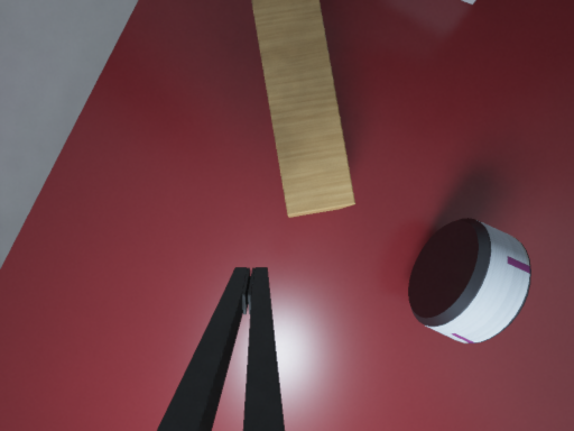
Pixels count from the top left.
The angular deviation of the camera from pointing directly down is 2°.
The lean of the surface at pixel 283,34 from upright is 90°.
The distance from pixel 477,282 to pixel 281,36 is 20.2 centimeters.
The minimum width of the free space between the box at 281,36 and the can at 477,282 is 7.9 centimeters.
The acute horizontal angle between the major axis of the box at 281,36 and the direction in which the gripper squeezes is 80°.
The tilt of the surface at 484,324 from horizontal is 32°.
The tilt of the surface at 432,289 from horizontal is 90°.
